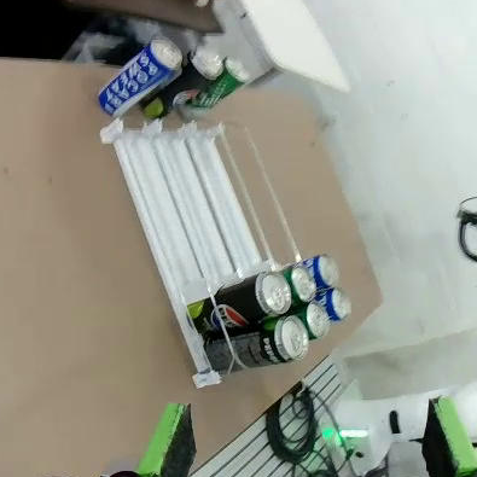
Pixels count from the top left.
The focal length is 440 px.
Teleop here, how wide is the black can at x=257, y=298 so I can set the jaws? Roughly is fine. 5 cm
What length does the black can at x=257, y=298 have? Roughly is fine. 13 cm
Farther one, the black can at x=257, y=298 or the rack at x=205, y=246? the rack
